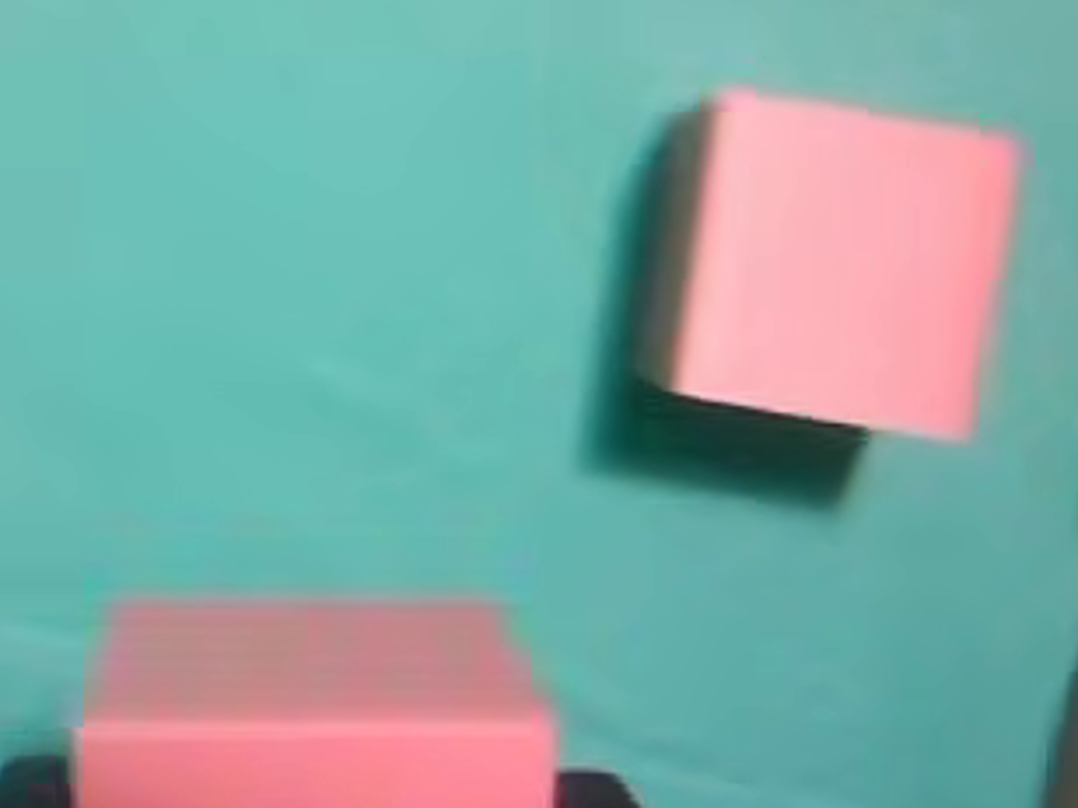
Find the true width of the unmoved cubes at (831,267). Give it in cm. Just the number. 3.6
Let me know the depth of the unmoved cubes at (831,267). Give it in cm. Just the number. 17.3
